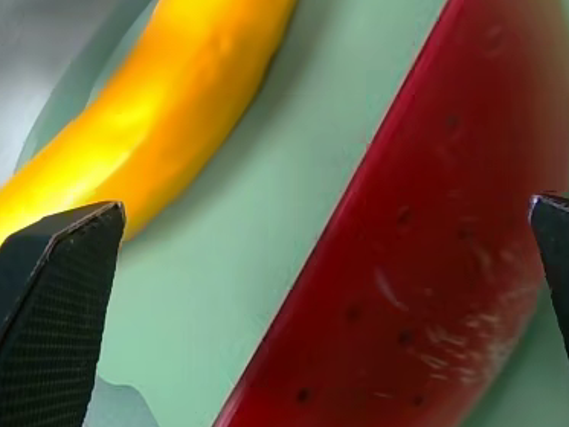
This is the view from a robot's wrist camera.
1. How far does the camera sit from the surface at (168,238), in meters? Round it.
0.20 meters.
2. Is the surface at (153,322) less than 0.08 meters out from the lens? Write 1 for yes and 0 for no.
0
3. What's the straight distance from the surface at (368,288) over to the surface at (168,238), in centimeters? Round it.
12 centimeters.
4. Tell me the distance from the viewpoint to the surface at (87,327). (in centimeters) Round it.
9 centimeters.
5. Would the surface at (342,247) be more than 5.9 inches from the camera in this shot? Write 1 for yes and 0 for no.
0
